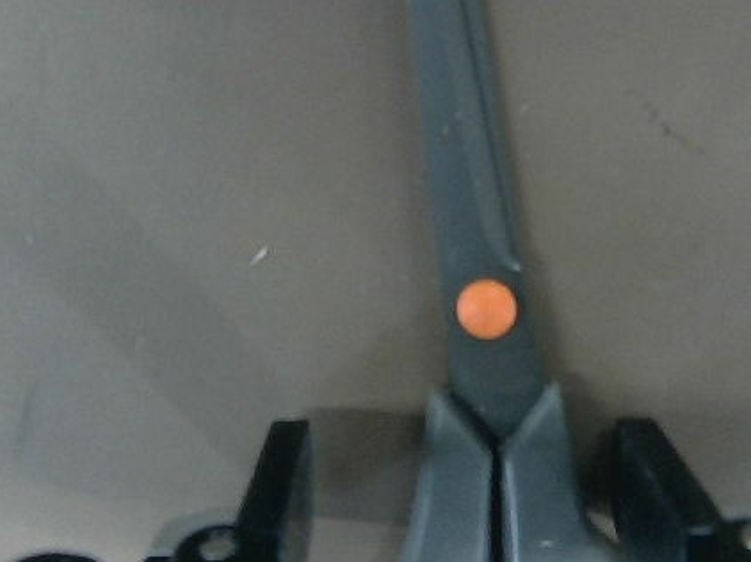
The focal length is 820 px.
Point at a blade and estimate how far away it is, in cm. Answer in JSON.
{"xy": [495, 376], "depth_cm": 14.5}
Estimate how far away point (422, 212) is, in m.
0.148
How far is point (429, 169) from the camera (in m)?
0.144
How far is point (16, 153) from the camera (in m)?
0.150
